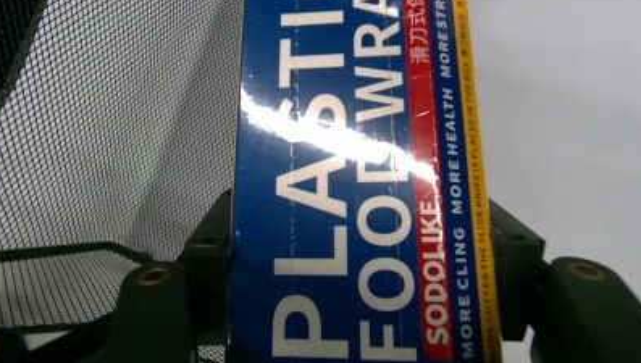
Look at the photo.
Which lies at a shorter distance from the camera: the long plastic food wrap box @ (x=357, y=183) or the point at (x=473, y=26)?
The long plastic food wrap box @ (x=357, y=183)
At what distance from the camera does the point at (x=212, y=123) appear? Roughly is fine.
About 28 cm
Distance from camera: which is greater, the point at (x=480, y=242) or the point at (x=538, y=212)?
The point at (x=538, y=212)
